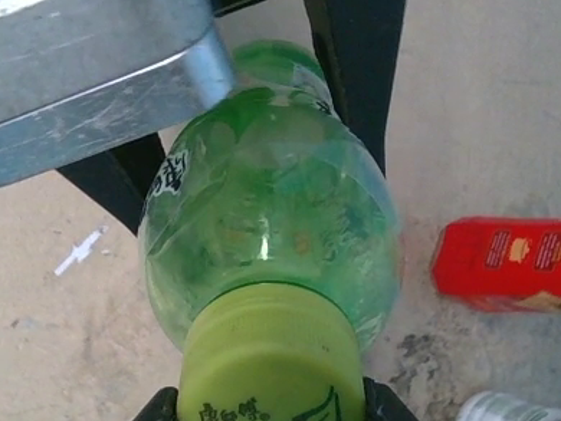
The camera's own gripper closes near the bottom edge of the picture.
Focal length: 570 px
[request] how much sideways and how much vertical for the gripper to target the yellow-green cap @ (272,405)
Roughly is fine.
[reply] left by 0 mm / up by 8 mm
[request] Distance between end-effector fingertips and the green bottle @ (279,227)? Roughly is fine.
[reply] 33 mm
